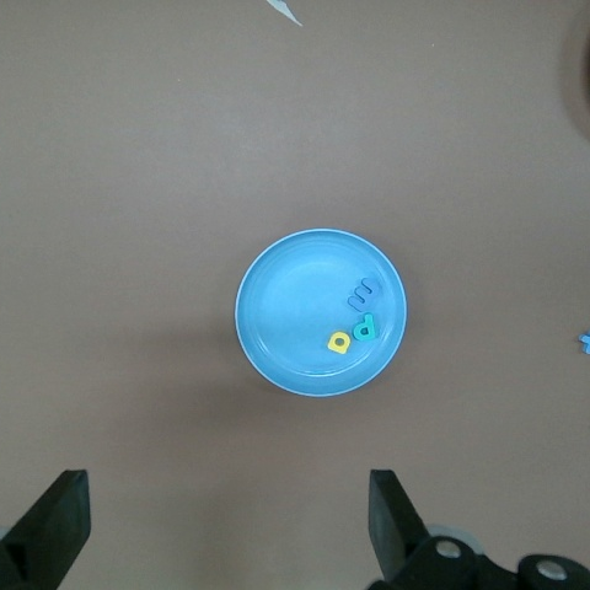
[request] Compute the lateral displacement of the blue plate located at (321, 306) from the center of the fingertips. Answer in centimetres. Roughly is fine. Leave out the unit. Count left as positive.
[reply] -8
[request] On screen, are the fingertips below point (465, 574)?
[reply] no
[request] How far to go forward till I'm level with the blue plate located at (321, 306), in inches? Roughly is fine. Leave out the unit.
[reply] 16
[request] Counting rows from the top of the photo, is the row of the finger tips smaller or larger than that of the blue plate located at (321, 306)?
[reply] larger
